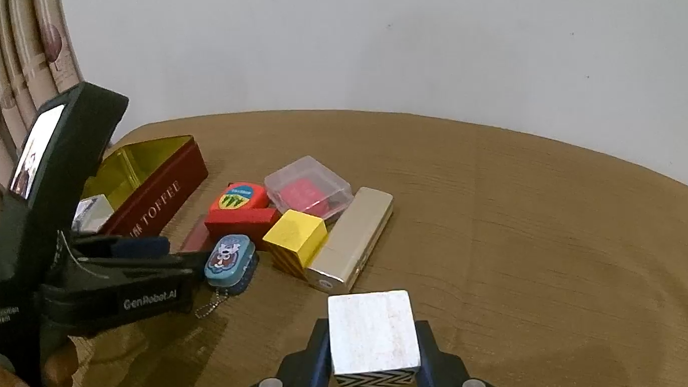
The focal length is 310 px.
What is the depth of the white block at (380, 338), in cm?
10.0
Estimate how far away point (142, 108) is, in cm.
51.3
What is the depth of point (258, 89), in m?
0.411
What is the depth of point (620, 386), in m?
0.123
